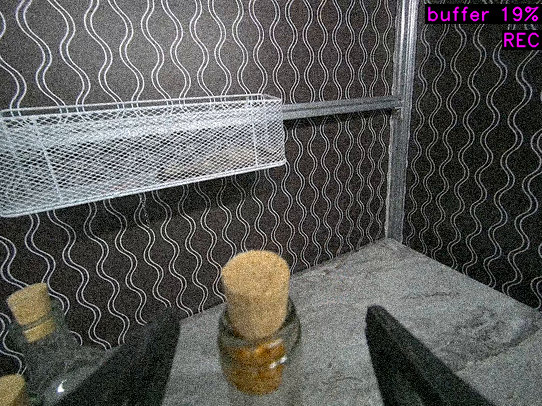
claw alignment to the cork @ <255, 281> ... Left: 0.2 in, up: 1.4 in
